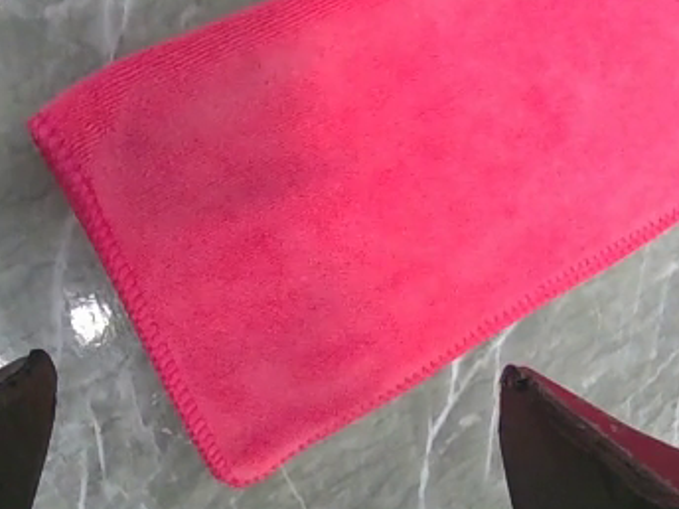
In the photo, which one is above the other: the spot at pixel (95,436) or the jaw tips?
the jaw tips

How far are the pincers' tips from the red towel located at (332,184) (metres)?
0.113 metres

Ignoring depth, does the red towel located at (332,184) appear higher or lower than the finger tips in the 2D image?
higher

